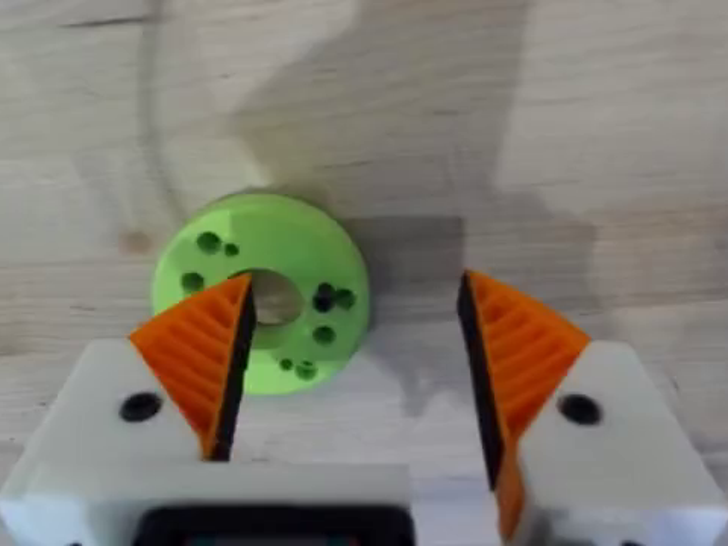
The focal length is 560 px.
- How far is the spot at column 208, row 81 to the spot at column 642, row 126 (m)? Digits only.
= 0.165
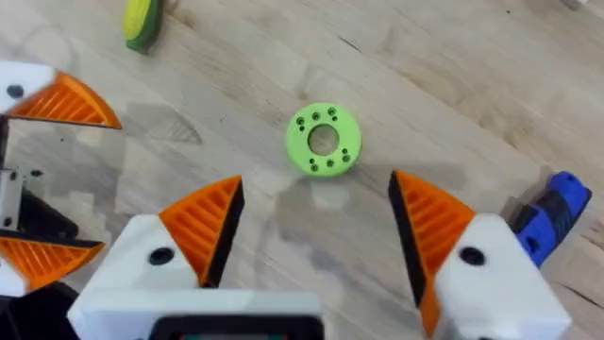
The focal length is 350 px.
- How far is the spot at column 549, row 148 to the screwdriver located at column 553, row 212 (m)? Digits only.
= 0.082
